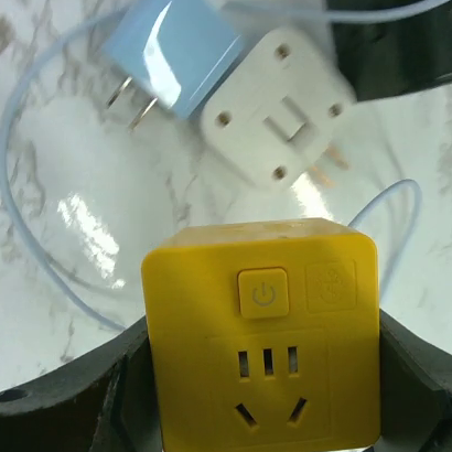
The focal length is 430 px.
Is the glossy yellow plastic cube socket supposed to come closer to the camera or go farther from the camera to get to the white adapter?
farther

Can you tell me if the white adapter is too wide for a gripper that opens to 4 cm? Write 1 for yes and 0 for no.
1

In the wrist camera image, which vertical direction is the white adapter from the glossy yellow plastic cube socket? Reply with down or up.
up

